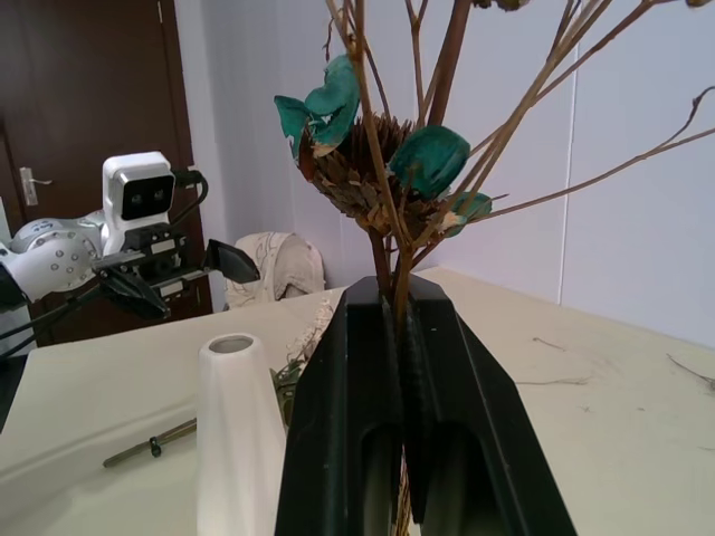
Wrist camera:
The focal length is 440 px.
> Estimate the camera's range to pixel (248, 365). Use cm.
Somewhere near 29.9 centimetres.
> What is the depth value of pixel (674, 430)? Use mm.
Close to 421 millimetres.
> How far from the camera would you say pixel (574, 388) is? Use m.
About 0.504 metres.
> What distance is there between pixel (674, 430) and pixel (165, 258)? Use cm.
Close to 49.6 centimetres.
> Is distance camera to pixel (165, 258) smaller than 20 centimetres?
no
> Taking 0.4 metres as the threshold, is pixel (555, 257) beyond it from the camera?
yes
